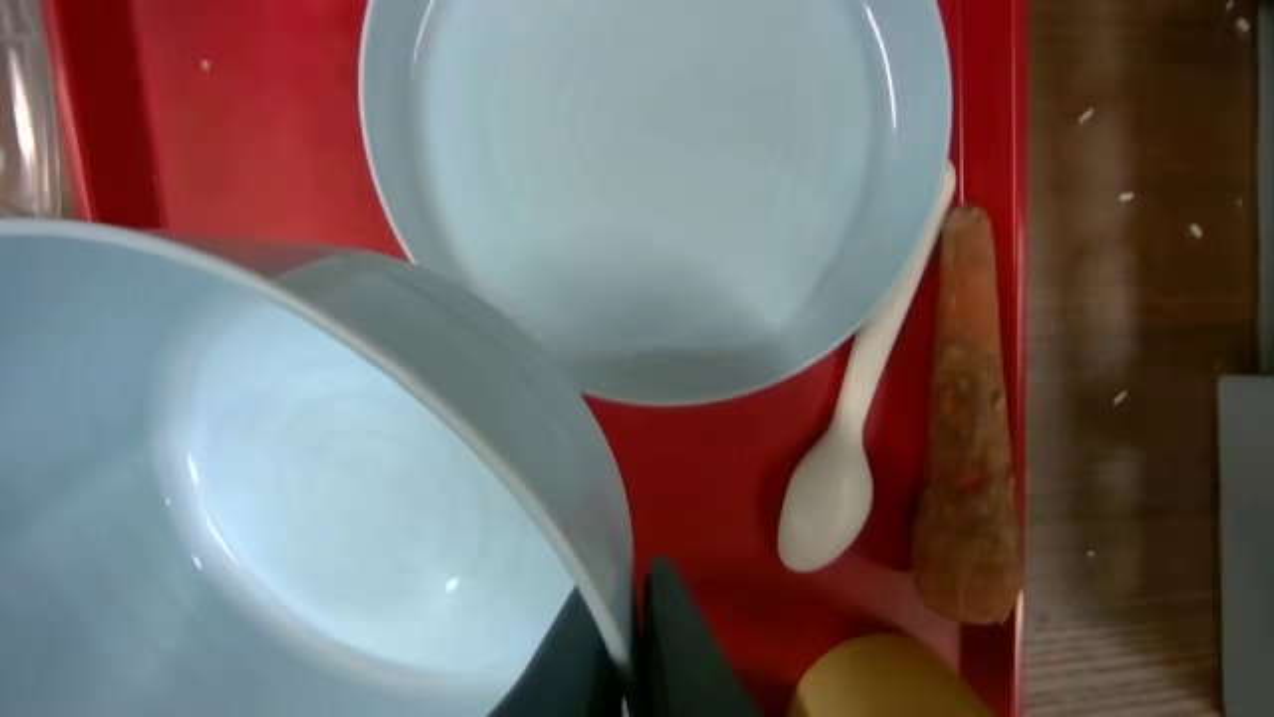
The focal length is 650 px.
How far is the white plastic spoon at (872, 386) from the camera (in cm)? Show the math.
Real size ~ 15.1 cm
Edges: (799, 570), (955, 182)
Size in the image = sqrt((955 - 799)**2 + (570 - 182)**2) = 418 px
Distance = focal length * real size / size in the image = 650 * 15.1 / 418 = 23.5 cm
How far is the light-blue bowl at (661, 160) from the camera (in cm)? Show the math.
Real size ~ 18.3 cm
Edges: (383, 202), (934, 202)
Size in the image = 934 - 383 = 551 px
Distance = focal length * real size / size in the image = 650 * 18.3 / 551 = 21.6 cm
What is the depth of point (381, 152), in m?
0.197
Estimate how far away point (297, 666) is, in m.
0.128
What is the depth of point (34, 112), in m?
0.185
